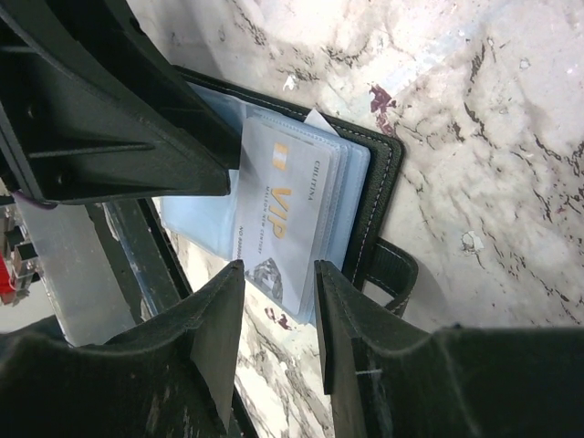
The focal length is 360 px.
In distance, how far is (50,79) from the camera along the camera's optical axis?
0.442ft

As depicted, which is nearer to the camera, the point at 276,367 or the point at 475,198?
the point at 475,198

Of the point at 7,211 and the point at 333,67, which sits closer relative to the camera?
the point at 333,67

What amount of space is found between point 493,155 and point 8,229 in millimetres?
965

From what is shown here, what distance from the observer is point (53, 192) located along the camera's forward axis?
6.09 inches

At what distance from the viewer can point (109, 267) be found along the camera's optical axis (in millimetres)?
399

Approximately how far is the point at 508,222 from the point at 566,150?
2.6cm

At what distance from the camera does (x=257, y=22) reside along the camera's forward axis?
164 millimetres

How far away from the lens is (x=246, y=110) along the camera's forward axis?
0.576ft

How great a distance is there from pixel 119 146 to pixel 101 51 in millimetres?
56

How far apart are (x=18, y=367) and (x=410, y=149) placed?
12.5cm

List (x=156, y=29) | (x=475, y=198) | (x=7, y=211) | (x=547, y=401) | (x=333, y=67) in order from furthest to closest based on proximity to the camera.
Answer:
(x=7, y=211)
(x=156, y=29)
(x=333, y=67)
(x=475, y=198)
(x=547, y=401)

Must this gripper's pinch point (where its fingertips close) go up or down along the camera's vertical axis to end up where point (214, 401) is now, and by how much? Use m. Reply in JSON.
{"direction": "down", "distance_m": 0.028}

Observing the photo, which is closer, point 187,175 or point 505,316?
point 505,316

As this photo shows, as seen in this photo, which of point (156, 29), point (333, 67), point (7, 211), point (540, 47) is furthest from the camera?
point (7, 211)

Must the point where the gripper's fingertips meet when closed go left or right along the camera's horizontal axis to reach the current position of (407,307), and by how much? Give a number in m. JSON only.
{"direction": "right", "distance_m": 0.053}

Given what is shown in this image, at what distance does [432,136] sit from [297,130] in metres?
0.05

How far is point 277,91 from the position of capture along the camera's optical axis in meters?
0.17

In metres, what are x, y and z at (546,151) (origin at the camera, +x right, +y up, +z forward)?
(0.073, 0.020, 0.103)

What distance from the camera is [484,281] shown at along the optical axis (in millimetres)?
125

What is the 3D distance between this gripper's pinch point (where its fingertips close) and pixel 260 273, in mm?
41

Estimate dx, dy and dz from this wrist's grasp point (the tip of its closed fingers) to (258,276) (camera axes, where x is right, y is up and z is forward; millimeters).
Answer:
(-13, -9, 40)

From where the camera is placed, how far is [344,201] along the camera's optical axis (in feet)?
0.47

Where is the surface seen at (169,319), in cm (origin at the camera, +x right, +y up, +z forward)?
(-3.0, -2.4, 8.6)

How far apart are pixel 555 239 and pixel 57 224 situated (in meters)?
0.59

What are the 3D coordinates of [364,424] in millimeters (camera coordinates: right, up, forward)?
(12, -35, 61)

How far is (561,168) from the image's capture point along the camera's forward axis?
102 millimetres
